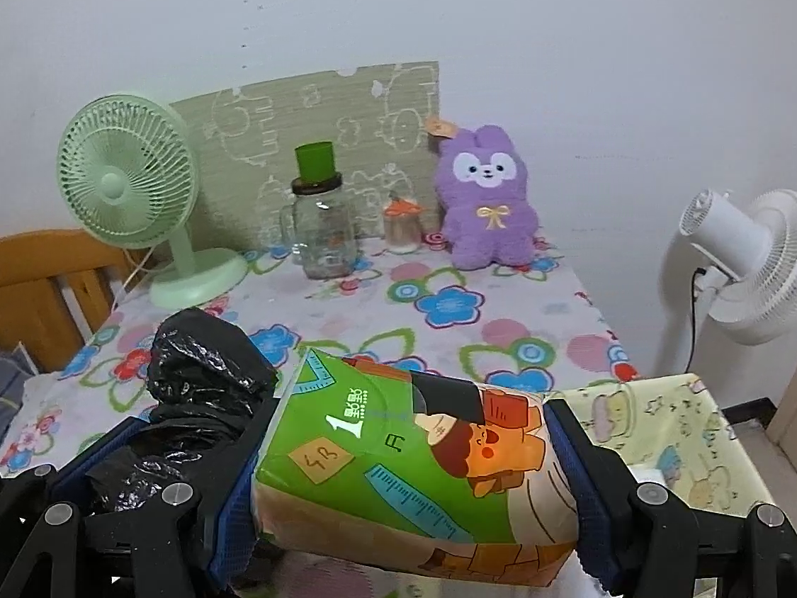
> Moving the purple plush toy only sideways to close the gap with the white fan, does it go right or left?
Right
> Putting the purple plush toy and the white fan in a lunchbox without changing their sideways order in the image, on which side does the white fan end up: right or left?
Right
